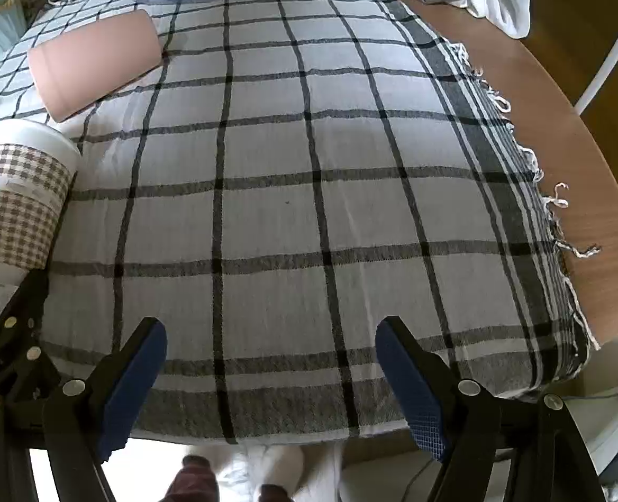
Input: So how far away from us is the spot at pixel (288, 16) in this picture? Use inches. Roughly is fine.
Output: About 11 in
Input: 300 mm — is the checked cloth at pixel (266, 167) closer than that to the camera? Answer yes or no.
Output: Yes
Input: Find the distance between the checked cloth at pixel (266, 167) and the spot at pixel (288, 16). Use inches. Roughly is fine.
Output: About 8 in
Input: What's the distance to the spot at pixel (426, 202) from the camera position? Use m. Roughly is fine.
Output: About 0.19 m
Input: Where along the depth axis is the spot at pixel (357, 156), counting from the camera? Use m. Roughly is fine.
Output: About 0.20 m
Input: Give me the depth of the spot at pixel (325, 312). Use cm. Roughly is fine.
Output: About 16 cm
